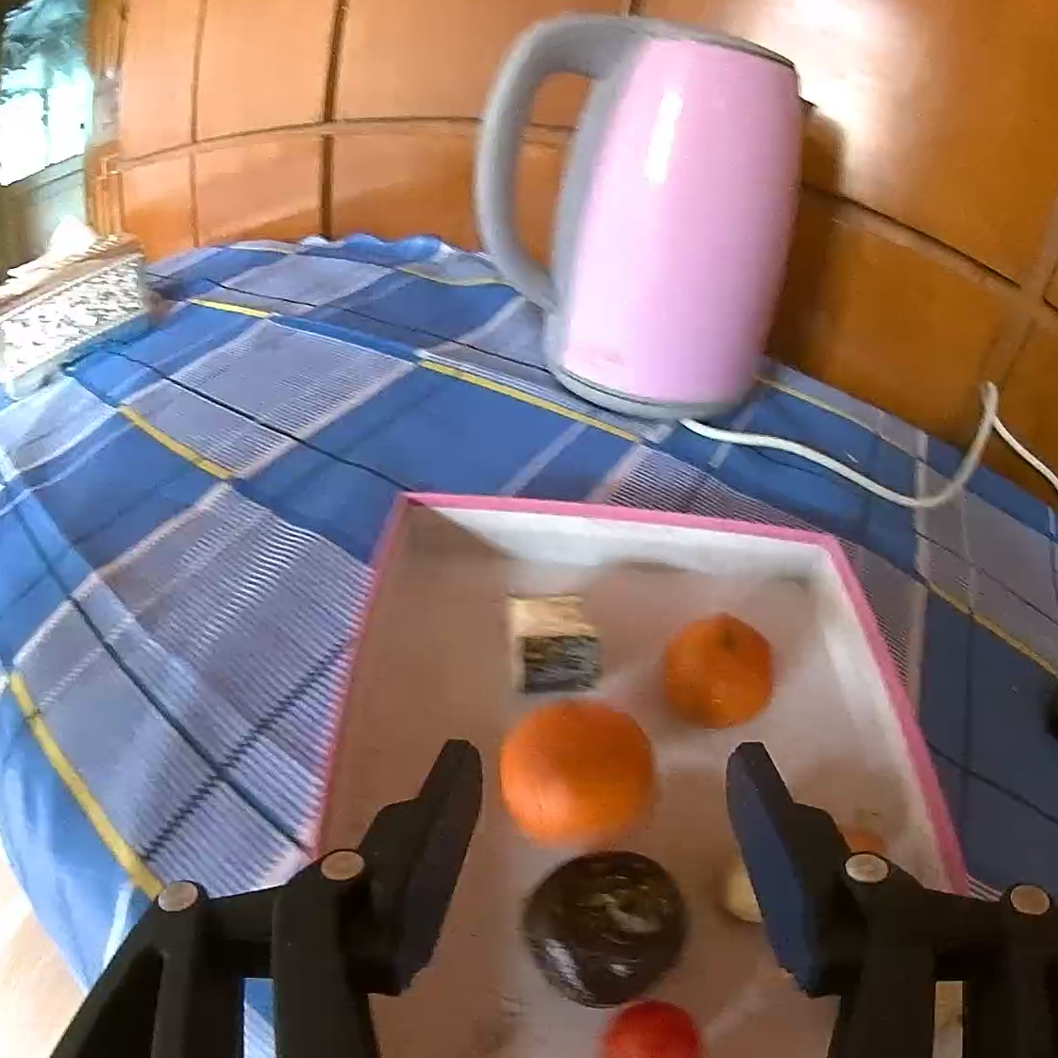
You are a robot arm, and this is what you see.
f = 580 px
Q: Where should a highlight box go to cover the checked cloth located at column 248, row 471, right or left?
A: left
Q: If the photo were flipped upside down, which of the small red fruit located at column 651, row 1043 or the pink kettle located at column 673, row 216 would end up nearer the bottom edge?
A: the pink kettle
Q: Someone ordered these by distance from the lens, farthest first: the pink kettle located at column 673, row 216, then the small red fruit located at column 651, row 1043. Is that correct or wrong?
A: correct
